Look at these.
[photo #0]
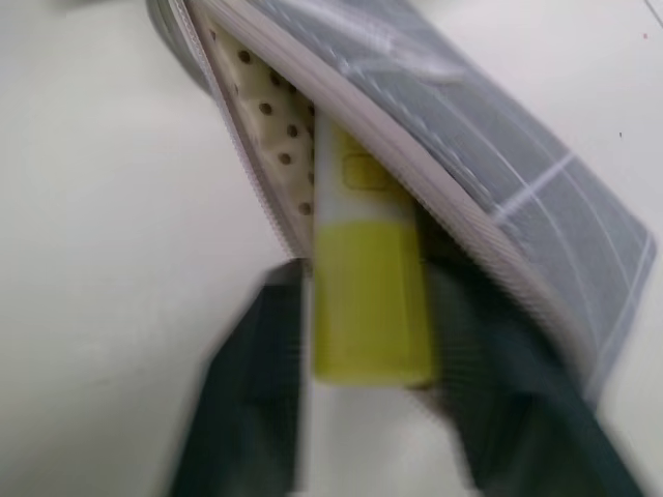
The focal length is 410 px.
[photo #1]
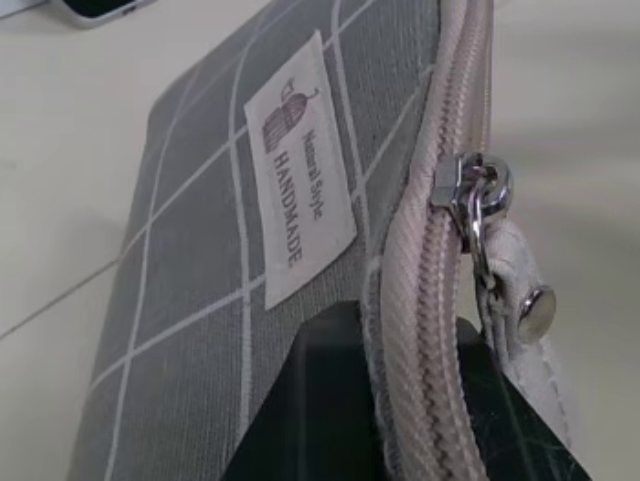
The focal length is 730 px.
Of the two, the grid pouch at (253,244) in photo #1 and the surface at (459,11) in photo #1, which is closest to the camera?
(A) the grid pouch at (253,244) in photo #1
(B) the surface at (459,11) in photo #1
B
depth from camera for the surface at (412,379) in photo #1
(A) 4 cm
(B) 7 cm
B
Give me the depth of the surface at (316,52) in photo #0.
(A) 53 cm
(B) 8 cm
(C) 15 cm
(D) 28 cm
B
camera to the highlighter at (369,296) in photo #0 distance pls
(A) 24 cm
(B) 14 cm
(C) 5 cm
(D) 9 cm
D
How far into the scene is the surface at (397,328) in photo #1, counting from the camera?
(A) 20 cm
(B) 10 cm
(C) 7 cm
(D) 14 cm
C
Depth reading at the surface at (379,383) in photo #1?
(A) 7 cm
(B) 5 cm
A
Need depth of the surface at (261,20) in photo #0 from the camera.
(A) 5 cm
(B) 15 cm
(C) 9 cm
C
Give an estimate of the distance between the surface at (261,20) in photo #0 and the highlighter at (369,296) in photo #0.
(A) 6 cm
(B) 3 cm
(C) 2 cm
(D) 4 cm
A
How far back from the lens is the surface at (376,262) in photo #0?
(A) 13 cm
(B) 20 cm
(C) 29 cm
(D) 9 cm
D
